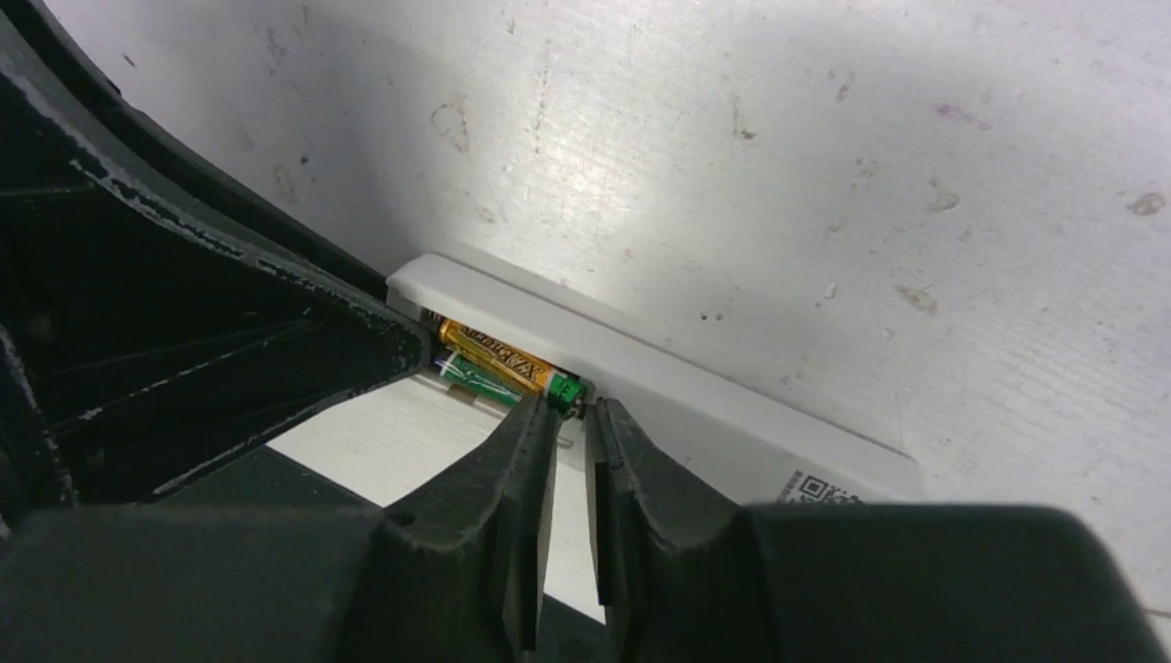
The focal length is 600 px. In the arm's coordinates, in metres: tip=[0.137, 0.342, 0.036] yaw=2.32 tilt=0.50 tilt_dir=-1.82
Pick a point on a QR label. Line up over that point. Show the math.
QR label: at (807, 489)
Going straight down, the gripper lands at: (573, 395)
Gap right in the picture ≈ 0.059 m
Gap up in the picture ≈ -0.017 m
Picture right, in the arm's axes = (cos(yaw), sin(yaw)) = (cos(2.32), sin(2.32)) = (-0.681, 0.732)
Picture up, in the arm's axes = (-sin(yaw), cos(yaw)) = (-0.732, -0.681)
Move = gap right × picture right + gap up × picture up = 0.059 × (-0.681, 0.732) + (-0.017) × (-0.732, -0.681) = (-0.028, 0.055) m
New position = tip + move = (0.137, 0.342) + (-0.028, 0.055) = (0.109, 0.397) m
Length of the move = √((-0.028)² + 0.055²) = 0.062 m
Lined up to begin with (within 0.02 m)? 0.062 ≥ 0.02, so no
